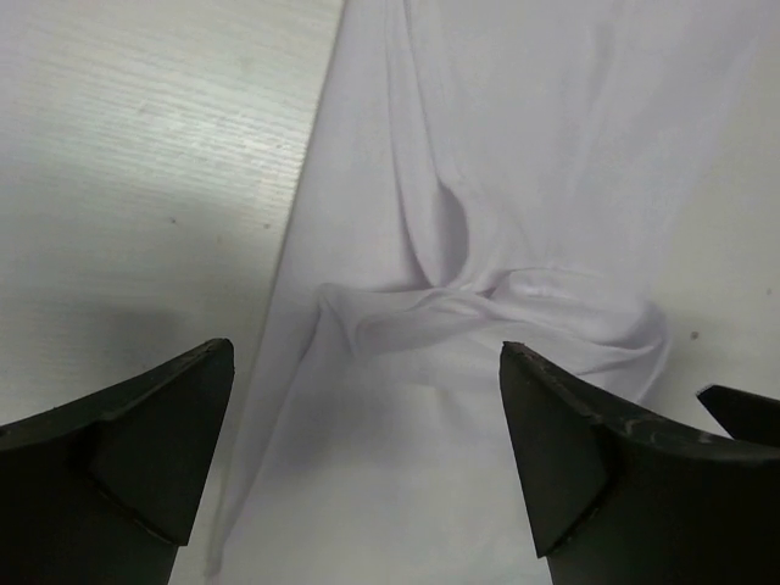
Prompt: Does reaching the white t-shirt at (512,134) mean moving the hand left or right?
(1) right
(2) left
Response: (1)

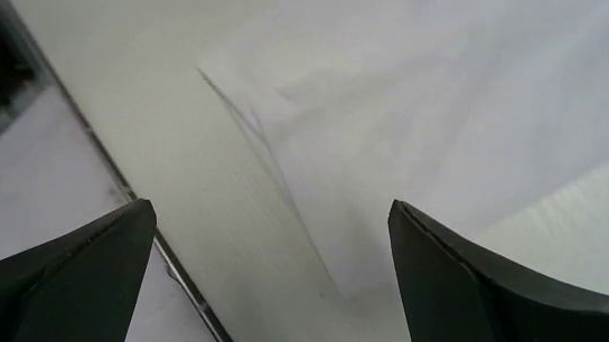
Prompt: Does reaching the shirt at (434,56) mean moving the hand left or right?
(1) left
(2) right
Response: (2)

